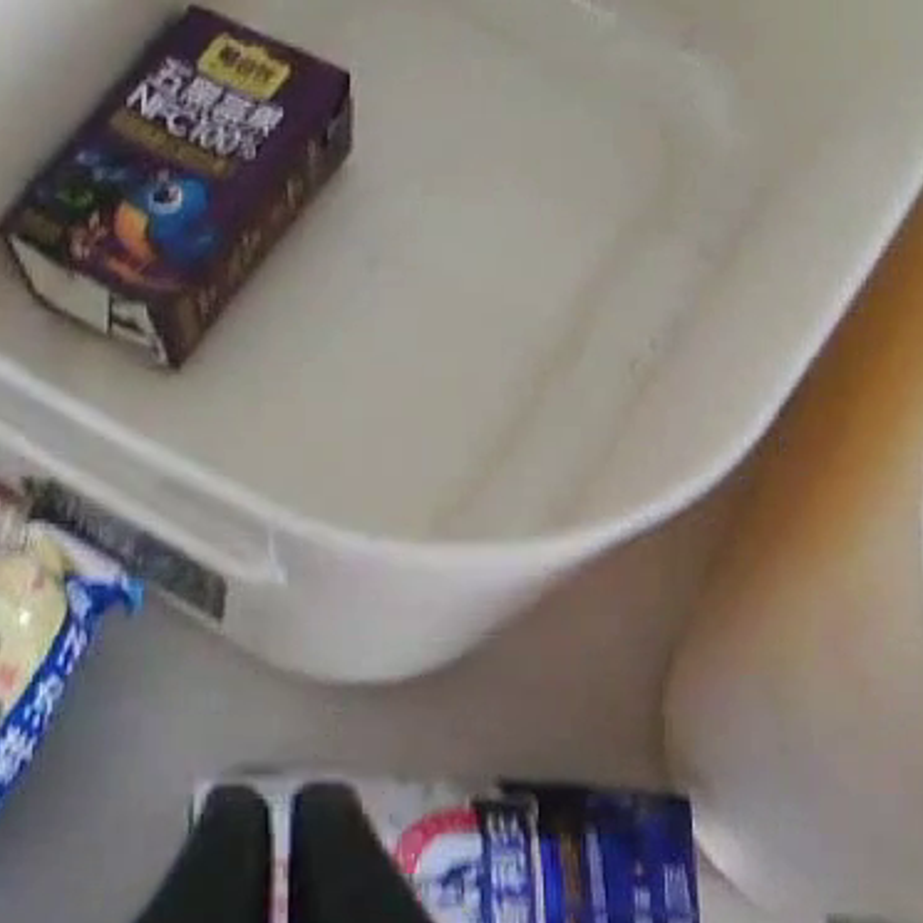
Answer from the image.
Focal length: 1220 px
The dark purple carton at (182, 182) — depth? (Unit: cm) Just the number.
30.4
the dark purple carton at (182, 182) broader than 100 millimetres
No
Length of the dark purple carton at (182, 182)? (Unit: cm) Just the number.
9.1
